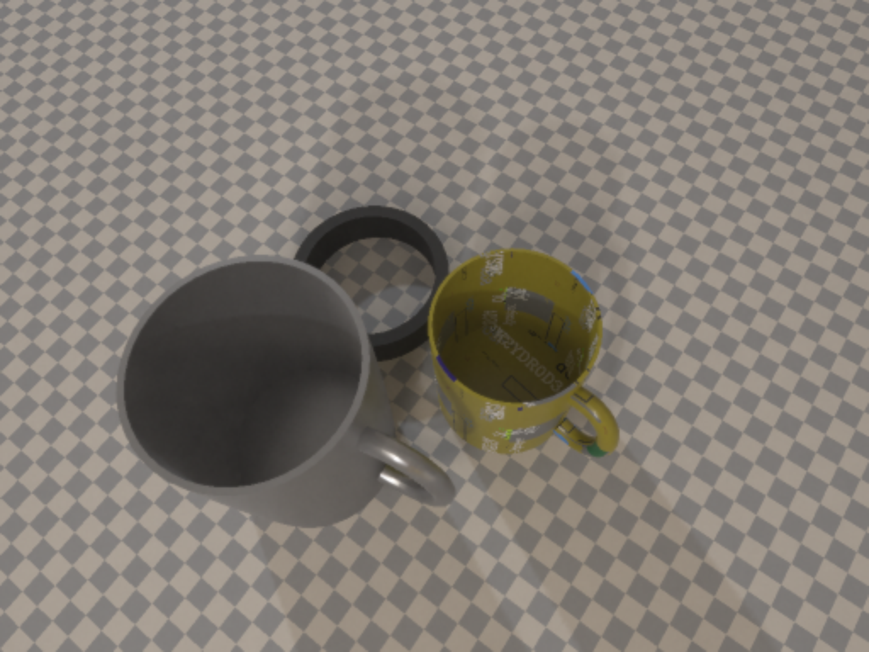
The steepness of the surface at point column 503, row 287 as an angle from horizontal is 90°.
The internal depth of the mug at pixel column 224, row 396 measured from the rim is 11.9 centimeters.
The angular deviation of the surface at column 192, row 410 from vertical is 1°.
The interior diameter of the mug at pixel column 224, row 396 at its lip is 8.8 centimeters.
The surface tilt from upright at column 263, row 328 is 1°.
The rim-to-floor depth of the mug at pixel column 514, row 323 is 8.1 centimeters.
